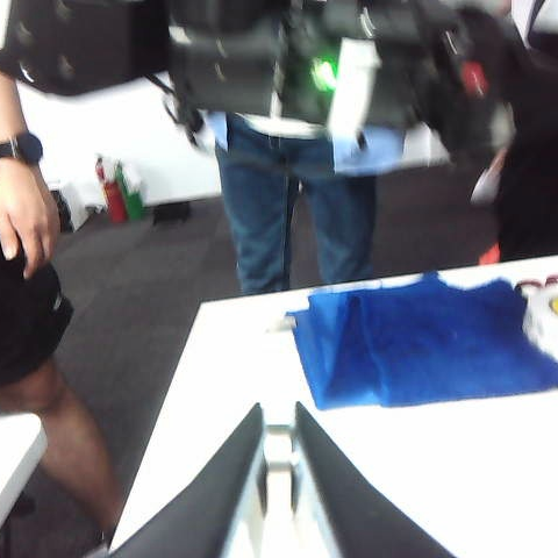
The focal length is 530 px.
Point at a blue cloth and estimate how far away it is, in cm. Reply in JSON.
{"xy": [422, 342], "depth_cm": 45.9}
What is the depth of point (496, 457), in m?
0.365
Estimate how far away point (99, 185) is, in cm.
322.2
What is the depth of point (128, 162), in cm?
315.4
